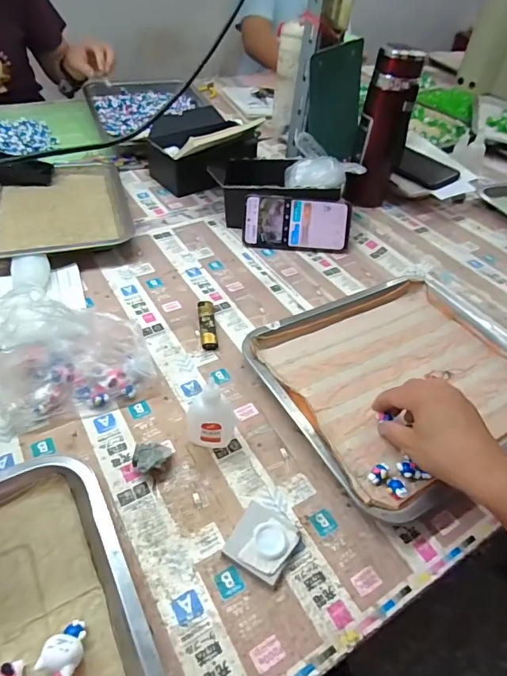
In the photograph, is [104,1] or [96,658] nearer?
[96,658]

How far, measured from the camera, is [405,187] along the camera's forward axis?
731 millimetres

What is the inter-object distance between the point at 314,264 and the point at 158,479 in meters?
0.393

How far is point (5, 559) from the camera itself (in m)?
0.343

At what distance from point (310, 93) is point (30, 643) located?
733 mm

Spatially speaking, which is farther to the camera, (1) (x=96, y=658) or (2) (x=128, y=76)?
(2) (x=128, y=76)

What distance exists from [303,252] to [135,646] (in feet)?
1.755

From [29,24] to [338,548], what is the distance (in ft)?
3.928

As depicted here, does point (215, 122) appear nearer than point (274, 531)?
No

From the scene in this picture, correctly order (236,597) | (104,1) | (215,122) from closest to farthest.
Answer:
(236,597), (215,122), (104,1)

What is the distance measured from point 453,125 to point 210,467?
3.238ft

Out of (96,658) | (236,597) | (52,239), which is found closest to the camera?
(96,658)

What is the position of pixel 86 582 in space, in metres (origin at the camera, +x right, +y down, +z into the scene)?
(-0.127, 0.186, 0.335)

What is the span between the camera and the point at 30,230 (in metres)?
0.646

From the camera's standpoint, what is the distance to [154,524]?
0.375 meters

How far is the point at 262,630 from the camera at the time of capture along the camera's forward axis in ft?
1.074

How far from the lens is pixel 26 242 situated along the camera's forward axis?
62.3 centimetres

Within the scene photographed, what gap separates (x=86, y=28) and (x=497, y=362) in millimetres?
2490

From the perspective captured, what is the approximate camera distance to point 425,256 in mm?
656

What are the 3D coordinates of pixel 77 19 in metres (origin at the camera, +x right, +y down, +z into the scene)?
(-0.856, -1.548, 2.144)

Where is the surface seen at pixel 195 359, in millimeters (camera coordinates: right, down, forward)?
(-67, 25, 511)

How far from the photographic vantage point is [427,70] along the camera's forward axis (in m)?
1.331

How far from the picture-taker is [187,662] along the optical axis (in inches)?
12.11
